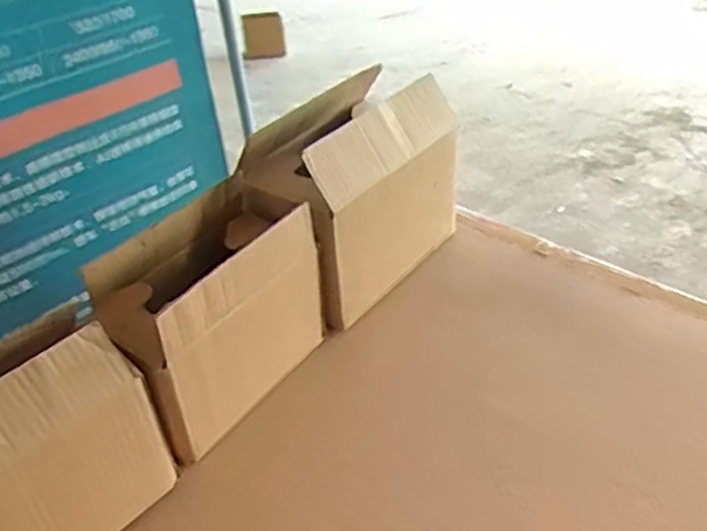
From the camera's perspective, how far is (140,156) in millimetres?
975

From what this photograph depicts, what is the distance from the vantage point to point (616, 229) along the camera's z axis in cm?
206.7

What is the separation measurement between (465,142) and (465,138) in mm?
19

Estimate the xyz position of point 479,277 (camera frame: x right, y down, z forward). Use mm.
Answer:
(151, 15, 826)

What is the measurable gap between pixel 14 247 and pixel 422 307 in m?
0.51

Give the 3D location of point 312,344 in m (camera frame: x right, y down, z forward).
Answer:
(-0.043, 0.083, 0.738)

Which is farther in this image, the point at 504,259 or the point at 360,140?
the point at 504,259

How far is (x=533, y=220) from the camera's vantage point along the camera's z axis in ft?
7.16

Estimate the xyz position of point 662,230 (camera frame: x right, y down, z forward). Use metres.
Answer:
(0.942, -0.105, 2.082)

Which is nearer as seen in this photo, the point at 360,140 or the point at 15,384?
the point at 15,384

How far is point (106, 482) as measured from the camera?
0.56m

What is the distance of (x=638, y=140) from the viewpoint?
8.261ft

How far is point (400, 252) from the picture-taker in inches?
31.41

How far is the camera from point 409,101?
0.75 m

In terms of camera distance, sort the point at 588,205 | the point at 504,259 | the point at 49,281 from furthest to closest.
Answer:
1. the point at 588,205
2. the point at 49,281
3. the point at 504,259

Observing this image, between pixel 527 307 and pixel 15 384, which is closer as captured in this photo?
pixel 15 384

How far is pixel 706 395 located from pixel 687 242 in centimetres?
153.7

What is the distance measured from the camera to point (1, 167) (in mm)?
851

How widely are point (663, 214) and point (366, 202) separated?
5.872 feet

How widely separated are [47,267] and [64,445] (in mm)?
483

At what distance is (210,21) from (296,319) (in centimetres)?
50.0

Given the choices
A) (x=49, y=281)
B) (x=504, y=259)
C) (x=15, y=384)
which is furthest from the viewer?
(x=49, y=281)

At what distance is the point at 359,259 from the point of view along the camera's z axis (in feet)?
2.44
